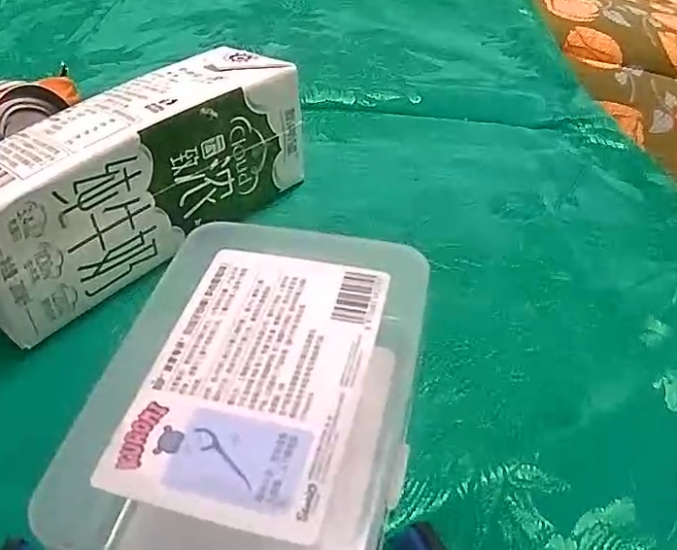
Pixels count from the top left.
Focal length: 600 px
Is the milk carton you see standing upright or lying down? Lying on its side
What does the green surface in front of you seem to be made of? Soft, plush fabric
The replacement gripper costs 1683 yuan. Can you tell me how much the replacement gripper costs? The replacement gripper costs 1683 yuan.
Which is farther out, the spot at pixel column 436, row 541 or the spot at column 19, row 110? spot at column 19, row 110
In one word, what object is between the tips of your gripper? Box
